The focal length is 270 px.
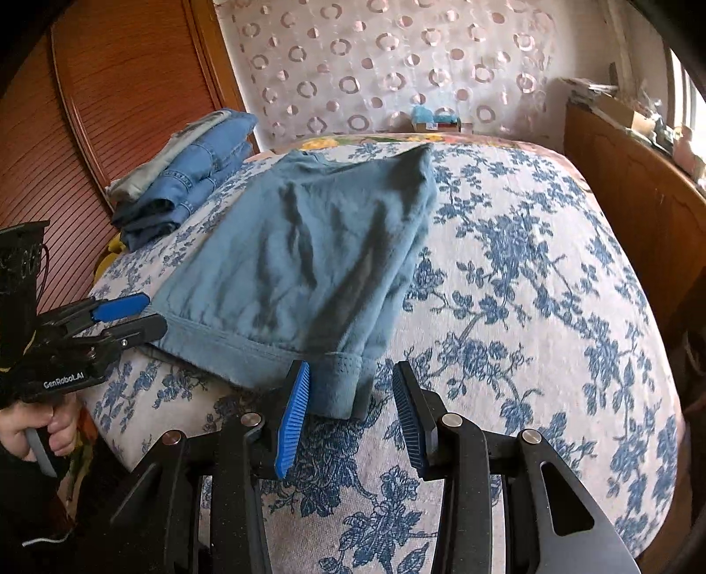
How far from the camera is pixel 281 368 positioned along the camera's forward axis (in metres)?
0.151

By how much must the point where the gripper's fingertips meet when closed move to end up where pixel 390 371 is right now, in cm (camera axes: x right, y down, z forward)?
(2.0, -0.1, 1.5)

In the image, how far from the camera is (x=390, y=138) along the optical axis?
1.103 m

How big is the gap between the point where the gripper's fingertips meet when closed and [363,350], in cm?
2.3

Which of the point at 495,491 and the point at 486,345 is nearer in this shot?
the point at 495,491

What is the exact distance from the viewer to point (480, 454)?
0.061m

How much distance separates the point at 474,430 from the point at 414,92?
2017 mm

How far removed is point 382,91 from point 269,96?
86.5 centimetres

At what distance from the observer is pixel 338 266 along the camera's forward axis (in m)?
0.199

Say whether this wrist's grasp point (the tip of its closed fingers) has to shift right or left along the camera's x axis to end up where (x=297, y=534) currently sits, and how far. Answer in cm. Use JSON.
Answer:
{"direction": "left", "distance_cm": 2.6}

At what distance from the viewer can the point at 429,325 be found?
159 mm

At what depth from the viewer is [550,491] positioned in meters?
0.048

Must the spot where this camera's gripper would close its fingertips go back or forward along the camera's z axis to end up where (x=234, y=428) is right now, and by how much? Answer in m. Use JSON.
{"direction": "back", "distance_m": 0.057}

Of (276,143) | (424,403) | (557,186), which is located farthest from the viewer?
(276,143)

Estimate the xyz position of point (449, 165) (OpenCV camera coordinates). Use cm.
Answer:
(12.2, -17.1, 29.8)

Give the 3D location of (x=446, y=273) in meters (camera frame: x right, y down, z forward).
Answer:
(0.065, -0.021, 0.184)

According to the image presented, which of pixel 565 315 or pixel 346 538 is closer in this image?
pixel 346 538

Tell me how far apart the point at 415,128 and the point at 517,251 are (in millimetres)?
1693

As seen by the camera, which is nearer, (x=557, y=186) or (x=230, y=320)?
(x=230, y=320)

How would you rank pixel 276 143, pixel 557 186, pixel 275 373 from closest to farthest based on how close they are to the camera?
pixel 275 373, pixel 557 186, pixel 276 143

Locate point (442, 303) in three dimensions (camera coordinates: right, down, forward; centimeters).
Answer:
(5.7, 0.0, 16.8)

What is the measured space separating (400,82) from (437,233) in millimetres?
1857

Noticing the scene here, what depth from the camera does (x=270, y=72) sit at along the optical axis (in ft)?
4.804

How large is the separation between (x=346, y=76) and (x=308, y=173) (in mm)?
1781

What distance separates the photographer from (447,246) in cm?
20.2

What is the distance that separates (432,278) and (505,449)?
0.430ft

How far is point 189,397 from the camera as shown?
0.153 metres
